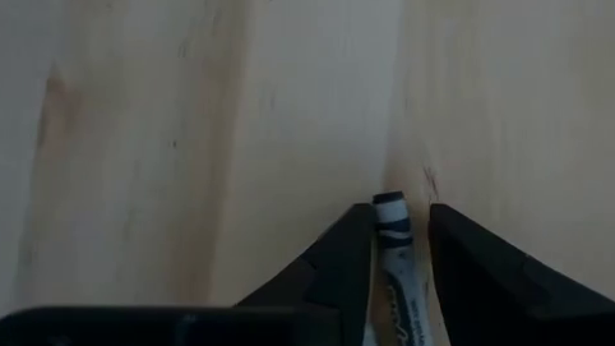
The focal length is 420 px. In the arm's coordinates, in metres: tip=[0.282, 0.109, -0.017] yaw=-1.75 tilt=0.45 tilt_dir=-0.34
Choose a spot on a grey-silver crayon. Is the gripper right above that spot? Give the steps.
Grey-silver crayon: at (394, 249)
Going straight down, the gripper lands at: (402, 217)
Error right in the picture: about -0.004 m
Error up in the picture: about -0.007 m
Picture right, in the arm's axes = (cos(yaw), sin(yaw)) = (cos(-1.75), sin(-1.75)) = (-0.178, -0.984)
Picture up, in the arm's axes = (-sin(yaw), cos(yaw)) = (0.984, -0.178)
Move = error right * picture right + error up * picture up = -0.004 * (-0.178, -0.984) + (-0.007) * (0.984, -0.178) = (-0.006, 0.005) m
Goal = tip + move = (0.282, 0.109) + (-0.006, 0.005) = (0.276, 0.114) m
Length of the move = sqrt((-0.006)^2 + 0.005^2) = 0.008 m
Lined up (within 0.02 m)? 0.008 < 0.02, so yes
